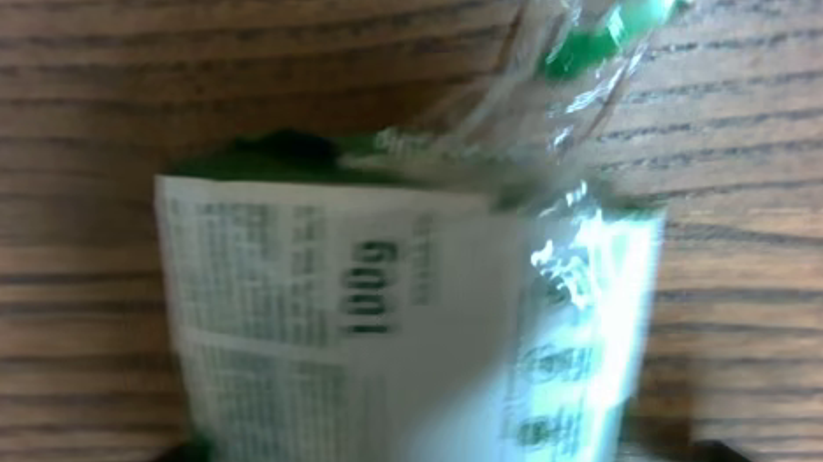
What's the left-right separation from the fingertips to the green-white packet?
left by 0.4 cm

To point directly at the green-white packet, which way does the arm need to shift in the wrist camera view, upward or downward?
up

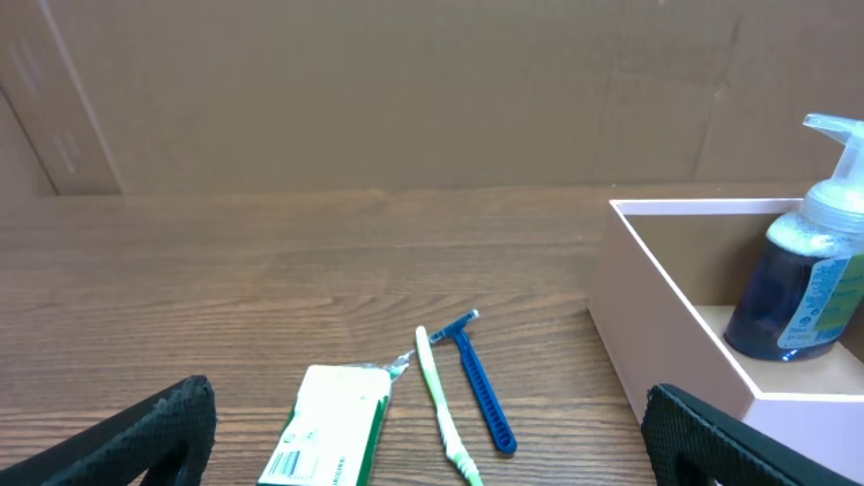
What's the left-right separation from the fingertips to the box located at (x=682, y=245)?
right by 19.7 cm

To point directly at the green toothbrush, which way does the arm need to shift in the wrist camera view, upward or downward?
down

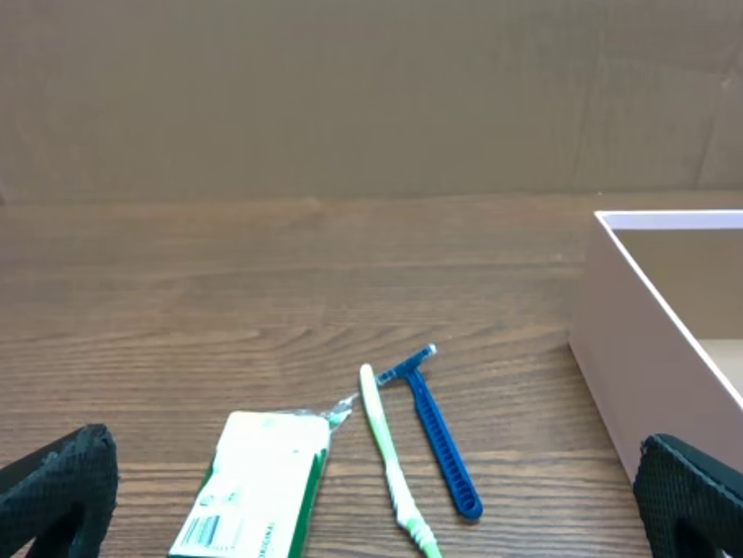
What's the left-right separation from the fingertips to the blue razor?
right by 1.7 cm

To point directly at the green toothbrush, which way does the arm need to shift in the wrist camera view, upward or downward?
down

